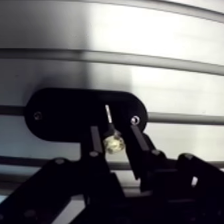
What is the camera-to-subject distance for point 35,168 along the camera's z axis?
229 millimetres

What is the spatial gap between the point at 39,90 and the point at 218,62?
0.543ft

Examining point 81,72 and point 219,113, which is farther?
point 219,113

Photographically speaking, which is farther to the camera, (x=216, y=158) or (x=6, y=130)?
(x=216, y=158)

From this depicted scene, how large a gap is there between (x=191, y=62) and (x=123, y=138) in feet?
0.334

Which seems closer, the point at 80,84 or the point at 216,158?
the point at 80,84

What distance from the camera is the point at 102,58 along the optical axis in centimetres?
21.3

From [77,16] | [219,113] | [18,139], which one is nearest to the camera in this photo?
[77,16]

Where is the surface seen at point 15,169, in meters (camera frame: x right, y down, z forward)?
(-0.091, 0.056, 0.226)

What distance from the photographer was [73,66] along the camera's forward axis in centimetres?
20.7

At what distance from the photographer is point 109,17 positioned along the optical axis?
19.9 cm

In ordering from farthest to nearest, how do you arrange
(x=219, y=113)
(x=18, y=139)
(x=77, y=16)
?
(x=219, y=113) > (x=18, y=139) > (x=77, y=16)

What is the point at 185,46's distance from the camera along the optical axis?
0.216 metres

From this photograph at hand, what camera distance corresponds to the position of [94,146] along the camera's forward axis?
0.150 m

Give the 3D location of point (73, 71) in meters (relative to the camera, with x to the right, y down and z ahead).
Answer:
(-0.032, -0.034, 0.208)

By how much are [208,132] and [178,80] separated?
2.56 inches

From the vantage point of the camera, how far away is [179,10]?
212 mm

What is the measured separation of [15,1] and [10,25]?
21 mm

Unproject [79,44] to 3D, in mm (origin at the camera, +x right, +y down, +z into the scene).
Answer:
(-26, -55, 201)

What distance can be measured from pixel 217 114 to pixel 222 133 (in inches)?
0.92

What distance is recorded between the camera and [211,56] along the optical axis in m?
0.223

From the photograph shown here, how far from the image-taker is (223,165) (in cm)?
26.5

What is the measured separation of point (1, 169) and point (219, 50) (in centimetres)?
23.6
